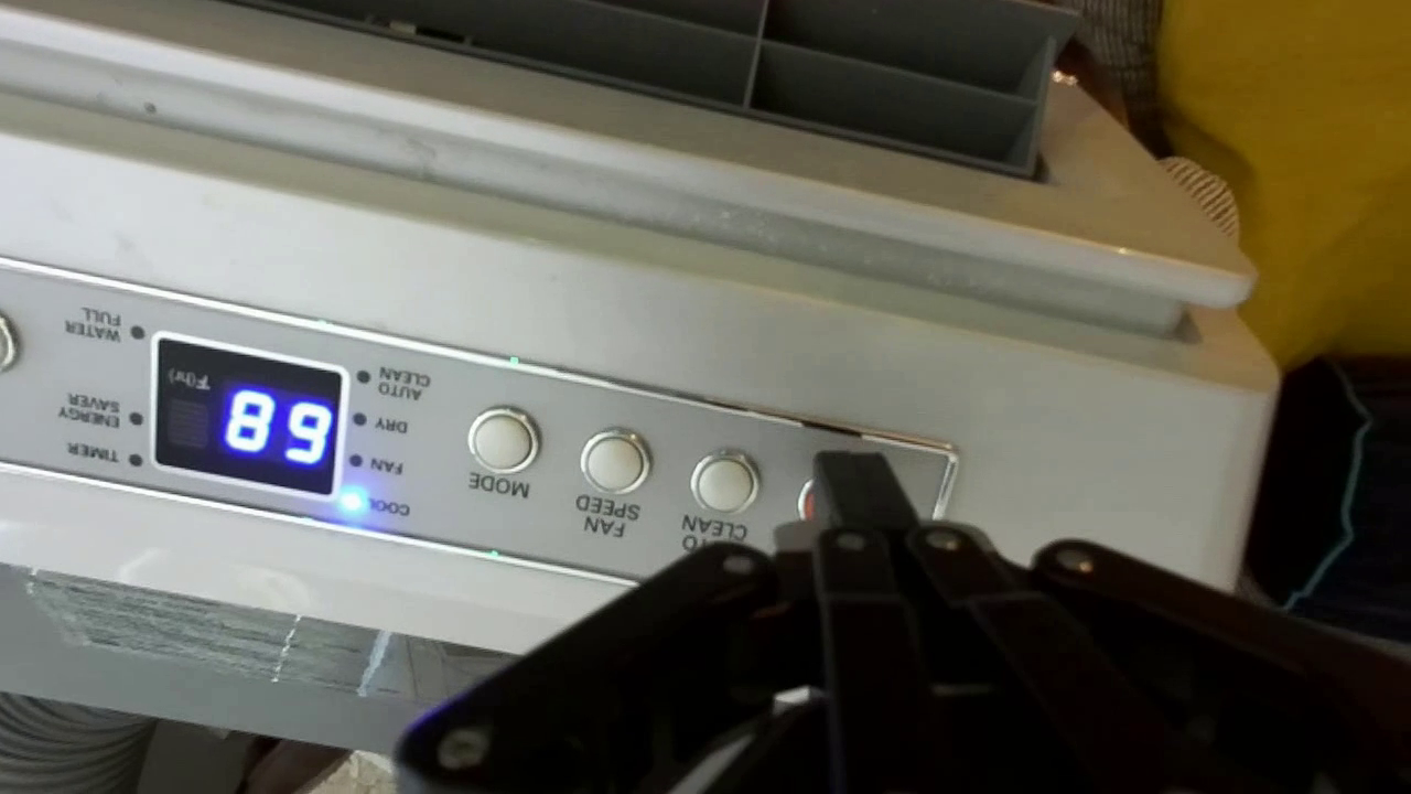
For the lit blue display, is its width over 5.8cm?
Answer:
No
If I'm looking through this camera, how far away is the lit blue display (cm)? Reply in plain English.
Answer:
About 18.1cm from the camera.
